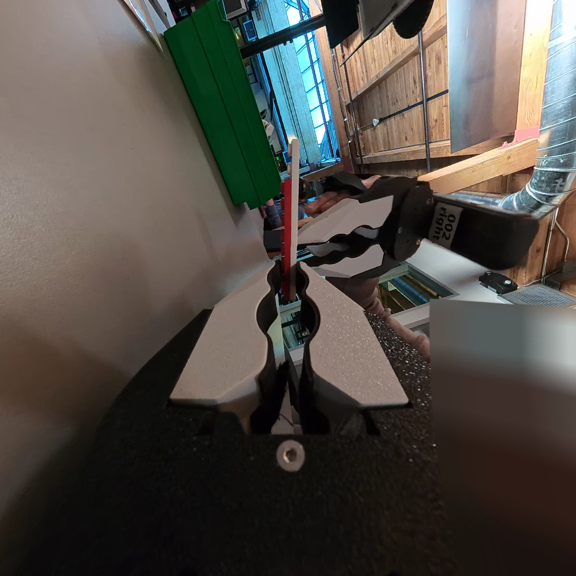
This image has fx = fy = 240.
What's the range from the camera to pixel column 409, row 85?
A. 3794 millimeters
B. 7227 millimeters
A. 3794 millimeters
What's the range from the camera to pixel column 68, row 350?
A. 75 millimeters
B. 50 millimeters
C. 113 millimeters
A. 75 millimeters
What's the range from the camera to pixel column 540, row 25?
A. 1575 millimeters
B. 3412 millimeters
A. 1575 millimeters
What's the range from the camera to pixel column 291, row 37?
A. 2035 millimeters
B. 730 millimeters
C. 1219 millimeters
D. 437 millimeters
C. 1219 millimeters
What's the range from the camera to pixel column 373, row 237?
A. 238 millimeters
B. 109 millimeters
A. 238 millimeters
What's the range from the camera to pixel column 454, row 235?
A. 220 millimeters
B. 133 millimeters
A. 220 millimeters
